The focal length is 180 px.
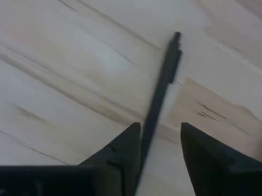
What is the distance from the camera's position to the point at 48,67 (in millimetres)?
142

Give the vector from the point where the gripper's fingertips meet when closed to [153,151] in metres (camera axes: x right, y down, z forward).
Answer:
(0.000, 0.025, 0.037)

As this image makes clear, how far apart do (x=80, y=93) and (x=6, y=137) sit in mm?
62

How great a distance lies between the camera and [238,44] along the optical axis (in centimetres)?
15.7

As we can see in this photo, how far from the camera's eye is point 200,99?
151 mm

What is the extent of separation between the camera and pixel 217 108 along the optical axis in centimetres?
15.2

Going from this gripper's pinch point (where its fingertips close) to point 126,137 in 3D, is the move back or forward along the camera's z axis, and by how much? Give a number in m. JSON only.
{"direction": "back", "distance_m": 0.024}

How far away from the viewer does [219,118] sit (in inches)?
5.96

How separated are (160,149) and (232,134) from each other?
0.218ft

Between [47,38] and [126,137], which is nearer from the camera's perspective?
[126,137]

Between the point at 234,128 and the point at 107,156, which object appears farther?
the point at 234,128

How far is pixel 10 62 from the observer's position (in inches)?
5.50

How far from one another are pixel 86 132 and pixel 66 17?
0.305 feet

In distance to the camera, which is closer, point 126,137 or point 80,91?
point 126,137

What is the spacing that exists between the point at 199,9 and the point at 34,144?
0.176 m

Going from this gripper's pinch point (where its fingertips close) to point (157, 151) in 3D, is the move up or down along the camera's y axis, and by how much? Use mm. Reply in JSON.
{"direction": "down", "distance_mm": 25}

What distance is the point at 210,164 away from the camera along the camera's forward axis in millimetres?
67

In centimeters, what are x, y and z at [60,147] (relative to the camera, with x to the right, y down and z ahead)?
(-5.4, 3.8, 13.9)

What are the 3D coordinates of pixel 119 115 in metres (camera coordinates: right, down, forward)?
(-0.009, 0.014, 0.144)

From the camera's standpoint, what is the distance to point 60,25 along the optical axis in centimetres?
14.4

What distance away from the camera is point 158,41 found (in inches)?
5.92

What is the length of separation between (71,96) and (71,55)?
0.107 ft

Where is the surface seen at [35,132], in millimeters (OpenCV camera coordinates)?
(-71, 27, 139)

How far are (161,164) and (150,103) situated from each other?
51 mm

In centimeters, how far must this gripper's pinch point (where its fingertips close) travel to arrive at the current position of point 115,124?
4.7
